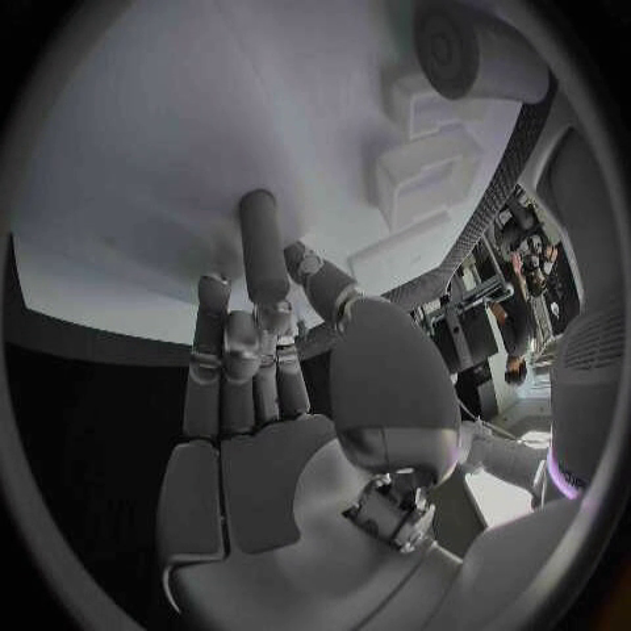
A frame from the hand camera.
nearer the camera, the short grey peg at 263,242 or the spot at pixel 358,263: The short grey peg at 263,242
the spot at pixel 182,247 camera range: 74 mm
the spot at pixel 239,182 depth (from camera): 60 mm
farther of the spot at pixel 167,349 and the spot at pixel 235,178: The spot at pixel 167,349
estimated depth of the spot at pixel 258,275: 55 mm
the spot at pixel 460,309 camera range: 994 mm
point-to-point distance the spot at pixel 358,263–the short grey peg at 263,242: 123 mm
